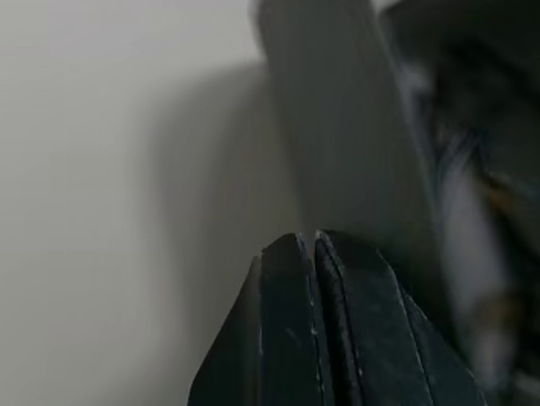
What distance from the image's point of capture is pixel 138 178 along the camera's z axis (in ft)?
0.433

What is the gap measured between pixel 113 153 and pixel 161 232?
21 mm

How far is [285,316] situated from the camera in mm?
70

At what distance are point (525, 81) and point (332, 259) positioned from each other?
3.55 inches

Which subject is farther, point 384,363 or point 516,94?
point 516,94

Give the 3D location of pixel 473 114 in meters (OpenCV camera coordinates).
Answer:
(0.049, -0.022, 0.148)

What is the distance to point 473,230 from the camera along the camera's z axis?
14.1cm

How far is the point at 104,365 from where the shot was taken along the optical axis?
0.379 ft

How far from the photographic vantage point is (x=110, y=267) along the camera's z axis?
0.123 m

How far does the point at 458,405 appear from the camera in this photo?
62mm

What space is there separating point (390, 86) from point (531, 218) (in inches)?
2.74

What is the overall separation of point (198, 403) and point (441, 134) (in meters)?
0.104

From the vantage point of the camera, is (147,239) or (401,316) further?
(147,239)

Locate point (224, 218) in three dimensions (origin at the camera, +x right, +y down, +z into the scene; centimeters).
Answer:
(-1.0, 0.3, 13.2)

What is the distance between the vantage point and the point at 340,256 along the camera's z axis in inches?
3.18

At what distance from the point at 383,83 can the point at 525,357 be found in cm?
7.8

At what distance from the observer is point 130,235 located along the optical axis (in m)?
0.127

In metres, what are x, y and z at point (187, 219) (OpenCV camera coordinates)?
(-0.018, 0.004, 0.131)

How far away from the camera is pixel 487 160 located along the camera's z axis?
14.7 centimetres

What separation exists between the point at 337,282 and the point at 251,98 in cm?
7.9

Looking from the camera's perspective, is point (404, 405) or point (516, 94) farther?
point (516, 94)
